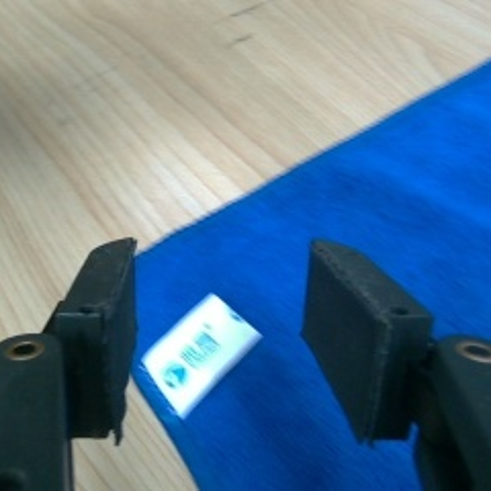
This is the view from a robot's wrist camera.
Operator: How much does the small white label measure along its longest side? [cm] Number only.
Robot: 3.5
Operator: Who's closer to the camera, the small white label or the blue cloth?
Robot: small white label
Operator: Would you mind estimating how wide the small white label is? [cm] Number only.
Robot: 2.2
